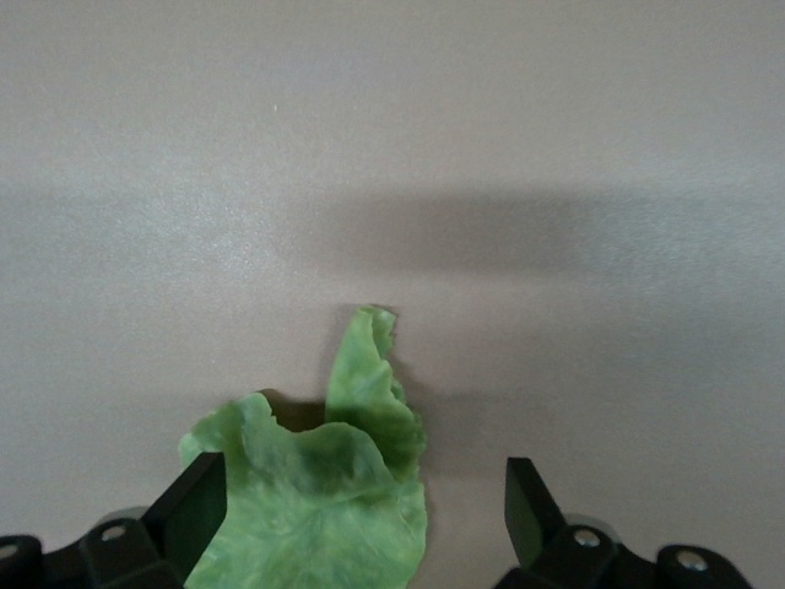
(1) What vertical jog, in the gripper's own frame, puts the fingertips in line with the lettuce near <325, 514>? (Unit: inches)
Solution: down: 1
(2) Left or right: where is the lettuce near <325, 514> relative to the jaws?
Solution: left
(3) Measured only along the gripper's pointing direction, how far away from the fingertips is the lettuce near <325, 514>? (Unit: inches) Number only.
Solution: 1
